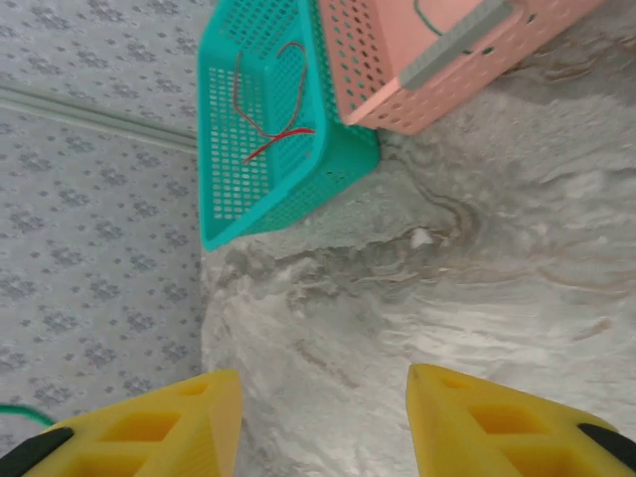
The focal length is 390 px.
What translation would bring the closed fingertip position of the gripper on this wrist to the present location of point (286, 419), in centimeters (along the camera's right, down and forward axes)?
(-4.2, 19.0, 38.8)

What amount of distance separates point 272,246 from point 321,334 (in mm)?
162

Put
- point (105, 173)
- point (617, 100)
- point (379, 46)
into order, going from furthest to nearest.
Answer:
1. point (105, 173)
2. point (379, 46)
3. point (617, 100)

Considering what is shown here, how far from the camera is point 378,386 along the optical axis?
36.9 centimetres

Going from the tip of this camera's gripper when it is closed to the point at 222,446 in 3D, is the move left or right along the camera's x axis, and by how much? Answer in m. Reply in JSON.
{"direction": "left", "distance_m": 0.021}

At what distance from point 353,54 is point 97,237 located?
0.606 meters

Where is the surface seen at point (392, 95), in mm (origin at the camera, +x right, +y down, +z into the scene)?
(54, -106, 287)

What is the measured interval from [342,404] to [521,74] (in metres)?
0.344

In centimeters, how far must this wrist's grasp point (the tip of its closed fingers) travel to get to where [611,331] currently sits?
22.1

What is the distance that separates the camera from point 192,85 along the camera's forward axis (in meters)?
0.751

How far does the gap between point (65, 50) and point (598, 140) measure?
76.5 centimetres

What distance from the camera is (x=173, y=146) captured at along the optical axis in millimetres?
882

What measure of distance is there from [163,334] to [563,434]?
78.4 cm

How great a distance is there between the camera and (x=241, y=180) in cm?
53.7

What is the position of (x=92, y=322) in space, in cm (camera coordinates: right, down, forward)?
(-40.2, 14.8, 68.3)

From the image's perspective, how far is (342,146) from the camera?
339mm

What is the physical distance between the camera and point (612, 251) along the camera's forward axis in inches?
9.18

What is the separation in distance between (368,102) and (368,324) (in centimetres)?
21.1

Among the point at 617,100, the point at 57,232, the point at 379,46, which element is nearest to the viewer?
the point at 617,100

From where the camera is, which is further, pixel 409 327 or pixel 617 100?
pixel 409 327

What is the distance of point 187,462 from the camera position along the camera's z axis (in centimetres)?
6.1

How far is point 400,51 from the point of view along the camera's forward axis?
0.389 meters

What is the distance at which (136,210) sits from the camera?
0.792 meters

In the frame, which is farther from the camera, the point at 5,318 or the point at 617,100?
the point at 5,318

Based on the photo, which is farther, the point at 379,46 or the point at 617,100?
the point at 379,46

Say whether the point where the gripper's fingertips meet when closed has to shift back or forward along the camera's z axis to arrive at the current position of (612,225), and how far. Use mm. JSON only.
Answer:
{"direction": "forward", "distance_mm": 141}

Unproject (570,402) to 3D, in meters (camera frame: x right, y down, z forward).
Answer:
(0.158, 0.103, 0.242)
